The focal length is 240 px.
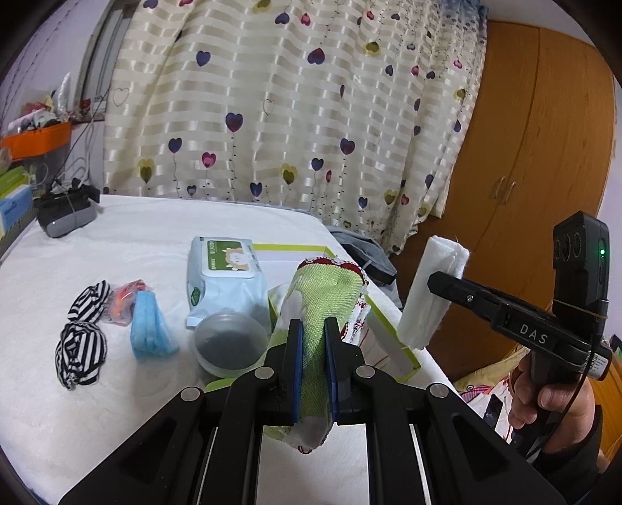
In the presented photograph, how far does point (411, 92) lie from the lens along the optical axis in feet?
2.24

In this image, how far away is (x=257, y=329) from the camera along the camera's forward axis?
217 millimetres

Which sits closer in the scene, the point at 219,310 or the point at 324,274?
the point at 324,274

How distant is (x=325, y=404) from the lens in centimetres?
9.1

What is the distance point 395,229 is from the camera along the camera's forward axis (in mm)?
1057

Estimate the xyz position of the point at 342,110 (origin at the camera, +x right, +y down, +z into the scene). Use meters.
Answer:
(0.109, -0.530, 0.702)

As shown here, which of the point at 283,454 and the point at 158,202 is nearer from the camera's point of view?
the point at 283,454

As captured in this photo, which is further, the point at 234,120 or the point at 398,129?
the point at 398,129

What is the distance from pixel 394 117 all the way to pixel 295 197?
19.71 inches

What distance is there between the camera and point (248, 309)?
0.25m

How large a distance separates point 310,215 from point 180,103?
50.6 cm

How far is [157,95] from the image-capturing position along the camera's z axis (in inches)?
16.91

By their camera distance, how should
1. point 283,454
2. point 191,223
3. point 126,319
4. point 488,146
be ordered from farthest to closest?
point 488,146 > point 191,223 > point 126,319 > point 283,454

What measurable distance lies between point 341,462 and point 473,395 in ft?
2.68

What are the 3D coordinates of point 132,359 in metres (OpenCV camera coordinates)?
(-0.191, 0.103, 0.189)

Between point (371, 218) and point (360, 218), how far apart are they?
72 mm

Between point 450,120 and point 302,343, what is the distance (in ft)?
3.52

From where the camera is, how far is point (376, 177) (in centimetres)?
90.8

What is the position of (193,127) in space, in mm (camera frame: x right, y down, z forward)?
(-338, -393, 549)

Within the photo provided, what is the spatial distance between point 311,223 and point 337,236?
0.767ft

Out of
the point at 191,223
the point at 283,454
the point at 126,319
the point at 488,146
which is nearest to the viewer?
the point at 283,454

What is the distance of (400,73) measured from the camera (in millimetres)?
636

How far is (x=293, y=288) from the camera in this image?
13.9 centimetres
